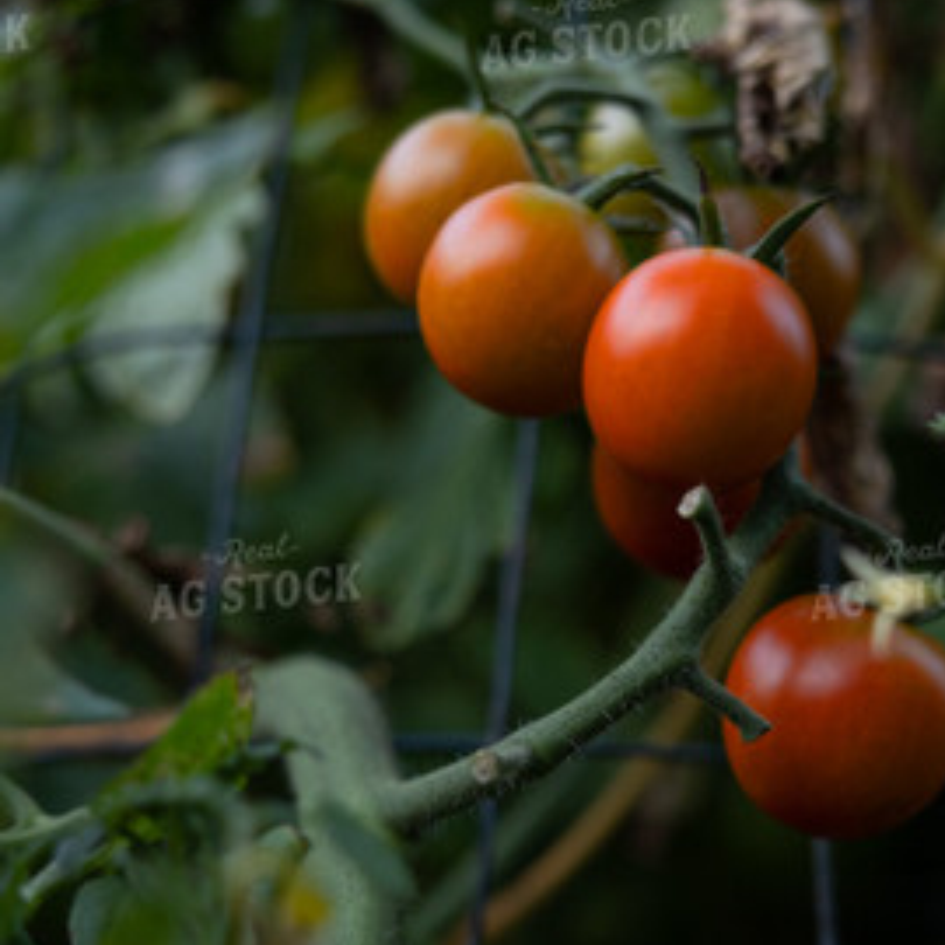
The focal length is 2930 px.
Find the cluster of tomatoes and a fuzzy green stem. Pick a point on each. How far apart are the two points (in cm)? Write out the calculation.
Cluster of tomatoes: pixel (673, 425), depth ≈ 34.2 cm
Fuzzy green stem: pixel (610, 691), depth ≈ 33.3 cm
Offset across the image ≈ 3.2 cm
Depth offset = 34.2 - 33.3 = 0.9 cm
Total distance = sqrt(offset across the image^2 + depth offset^2) = sqrt(3.2^2 + 0.9^2) = 3.3 cm
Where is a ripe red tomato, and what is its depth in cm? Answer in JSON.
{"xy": [845, 719], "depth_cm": 35.6}
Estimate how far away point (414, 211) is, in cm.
39.4
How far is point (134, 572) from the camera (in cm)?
49.0
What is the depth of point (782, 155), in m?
0.412
